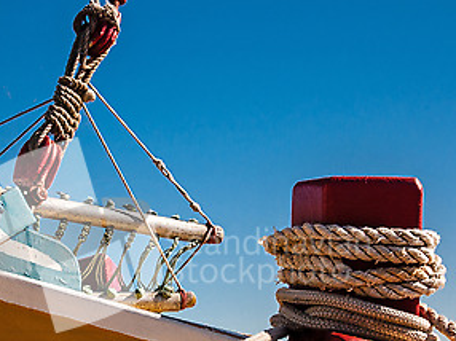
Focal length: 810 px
Question: Figure out the length of the braided rope located at (359,244). Give it in centimetres. No need to be exact.
Answer: 24

Question: How long is the rope knot located at (67,107), in centimetres? No need to be exact.
Answer: 14

Question: how wide the rope knot located at (67,107) is, in centimetres? No need to be exact.
Answer: 6

Question: How far apart, point to point, are the braided rope located at (359,244) and the red painted block located at (362,209), in centimetres? No need to be exact.
Answer: 6

